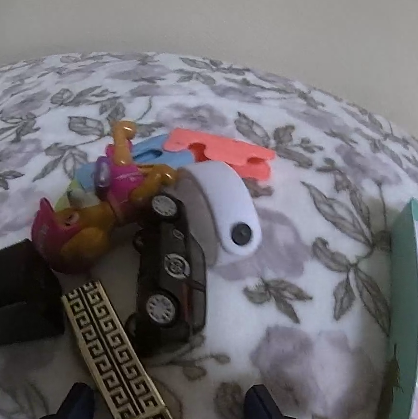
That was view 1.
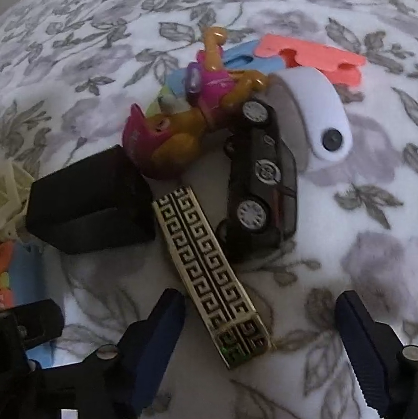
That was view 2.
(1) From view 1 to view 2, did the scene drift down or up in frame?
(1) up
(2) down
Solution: (1)
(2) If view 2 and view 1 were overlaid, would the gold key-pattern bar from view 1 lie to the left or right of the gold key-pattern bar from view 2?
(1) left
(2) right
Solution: (1)
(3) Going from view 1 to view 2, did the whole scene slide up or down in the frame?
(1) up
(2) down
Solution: (1)
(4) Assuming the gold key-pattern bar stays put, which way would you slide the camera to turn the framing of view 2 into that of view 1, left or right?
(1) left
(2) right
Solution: (2)
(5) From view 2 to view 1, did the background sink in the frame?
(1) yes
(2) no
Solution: (1)
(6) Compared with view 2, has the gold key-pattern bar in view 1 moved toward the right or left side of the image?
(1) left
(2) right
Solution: (1)
